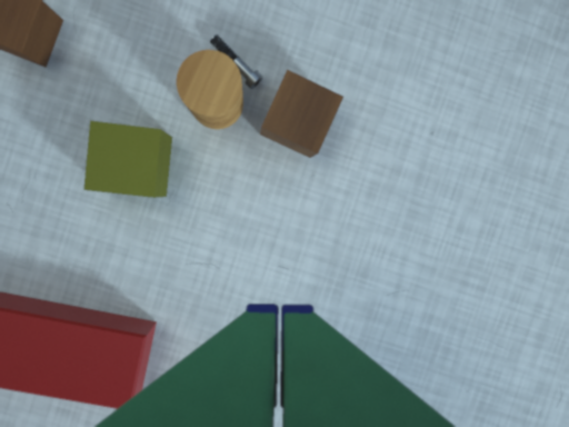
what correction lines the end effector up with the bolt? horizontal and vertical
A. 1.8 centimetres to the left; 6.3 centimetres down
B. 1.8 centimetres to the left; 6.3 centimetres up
B
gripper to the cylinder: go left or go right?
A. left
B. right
A
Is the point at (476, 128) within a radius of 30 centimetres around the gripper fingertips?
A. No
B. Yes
B
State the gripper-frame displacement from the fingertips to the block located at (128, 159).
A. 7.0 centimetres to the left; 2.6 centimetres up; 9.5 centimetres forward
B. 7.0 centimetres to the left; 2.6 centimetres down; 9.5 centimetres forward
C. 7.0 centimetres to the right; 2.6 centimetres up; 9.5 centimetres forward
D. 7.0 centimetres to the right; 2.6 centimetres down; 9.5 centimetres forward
A
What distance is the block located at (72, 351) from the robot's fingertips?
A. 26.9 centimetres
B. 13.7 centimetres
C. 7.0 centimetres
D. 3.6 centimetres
B
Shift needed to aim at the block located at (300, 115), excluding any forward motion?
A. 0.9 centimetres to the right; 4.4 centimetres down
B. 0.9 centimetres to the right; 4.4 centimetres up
B
